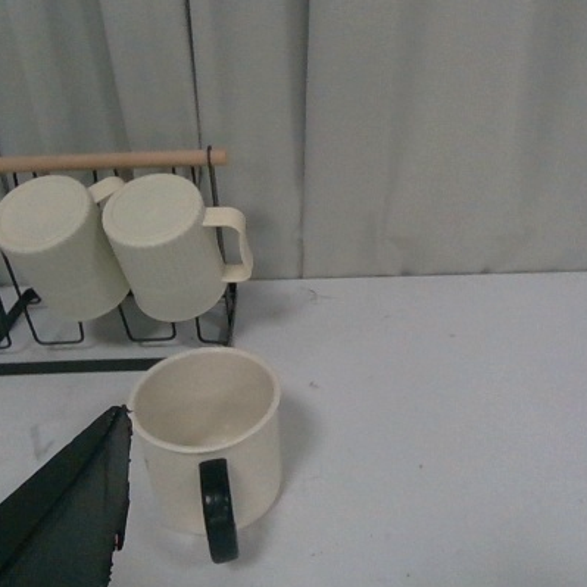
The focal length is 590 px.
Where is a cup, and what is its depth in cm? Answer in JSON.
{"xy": [203, 409], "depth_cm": 42.7}
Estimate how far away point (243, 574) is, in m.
0.350
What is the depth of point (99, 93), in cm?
50.8
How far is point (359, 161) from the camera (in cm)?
54.5
